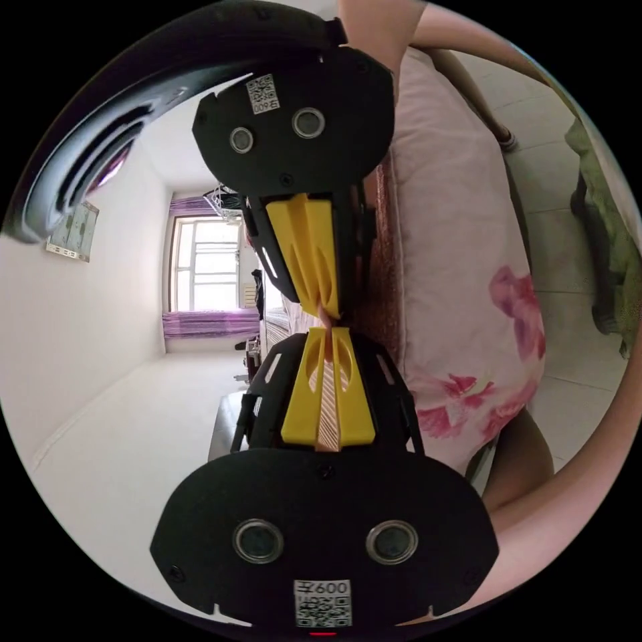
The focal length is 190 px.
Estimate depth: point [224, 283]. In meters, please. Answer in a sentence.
Point [224, 283] lies at roughly 6.24 metres from the camera.

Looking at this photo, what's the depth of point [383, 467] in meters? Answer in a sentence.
As far as I can tell, point [383, 467] is 0.05 metres from the camera.

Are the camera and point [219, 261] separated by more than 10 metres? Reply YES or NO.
NO

